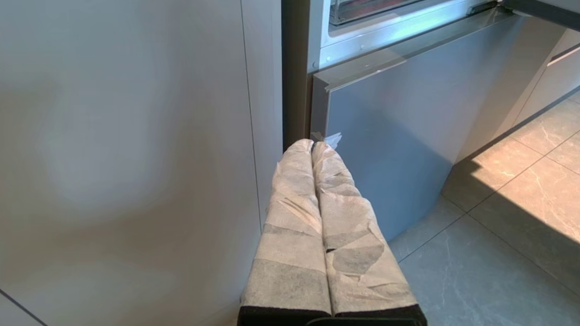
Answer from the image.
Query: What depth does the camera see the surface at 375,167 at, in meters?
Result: 0.833 m
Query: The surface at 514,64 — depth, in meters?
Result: 1.197 m
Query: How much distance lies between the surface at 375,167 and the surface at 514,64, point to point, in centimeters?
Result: 75.4 cm
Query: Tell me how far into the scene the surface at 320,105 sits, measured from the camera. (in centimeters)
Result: 60.2 cm
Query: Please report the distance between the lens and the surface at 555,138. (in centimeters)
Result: 175.8 cm
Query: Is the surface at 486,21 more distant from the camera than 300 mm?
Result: Yes
